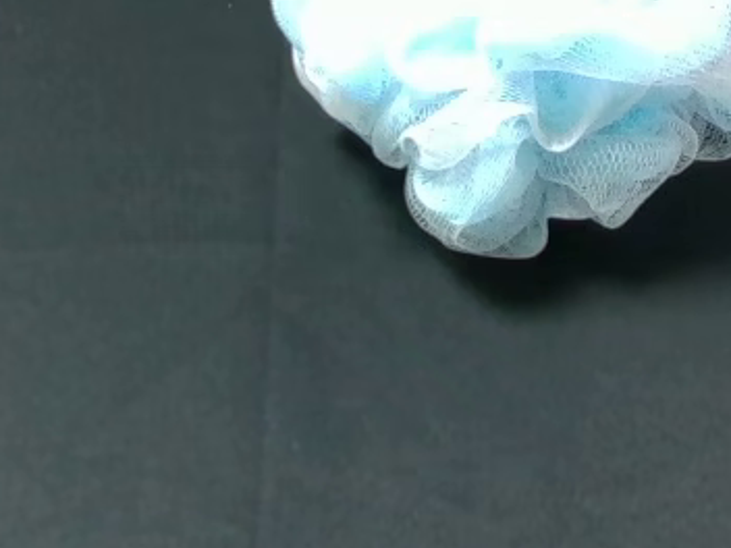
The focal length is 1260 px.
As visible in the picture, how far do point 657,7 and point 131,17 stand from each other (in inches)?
8.02

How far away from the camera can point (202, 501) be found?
361mm

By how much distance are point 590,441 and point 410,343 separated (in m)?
0.061

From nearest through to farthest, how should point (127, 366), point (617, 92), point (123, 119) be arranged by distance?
point (617, 92) < point (127, 366) < point (123, 119)

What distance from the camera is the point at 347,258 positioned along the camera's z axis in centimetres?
40.1

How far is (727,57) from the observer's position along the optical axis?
34.1cm

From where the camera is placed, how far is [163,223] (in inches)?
16.09

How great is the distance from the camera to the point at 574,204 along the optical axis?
1.218ft

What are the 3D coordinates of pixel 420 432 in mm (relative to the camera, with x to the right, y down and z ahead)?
(16, 47, 371)

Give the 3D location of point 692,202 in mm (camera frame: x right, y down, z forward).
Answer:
(106, -23, 410)

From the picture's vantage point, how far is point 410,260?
0.401 m

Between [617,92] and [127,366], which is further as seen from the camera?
[127,366]

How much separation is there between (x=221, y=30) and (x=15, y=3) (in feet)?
0.247

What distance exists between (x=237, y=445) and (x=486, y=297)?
0.293 feet

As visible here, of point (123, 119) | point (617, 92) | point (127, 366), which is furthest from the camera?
point (123, 119)

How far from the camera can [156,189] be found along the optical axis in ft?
1.362

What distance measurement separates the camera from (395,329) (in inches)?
15.29

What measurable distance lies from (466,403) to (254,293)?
0.246ft

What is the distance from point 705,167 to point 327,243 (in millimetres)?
128

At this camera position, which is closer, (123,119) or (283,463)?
(283,463)

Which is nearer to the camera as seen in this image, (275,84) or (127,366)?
(127,366)

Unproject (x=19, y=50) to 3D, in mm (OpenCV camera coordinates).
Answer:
(-121, -78, 445)

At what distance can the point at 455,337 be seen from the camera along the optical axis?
38.7cm
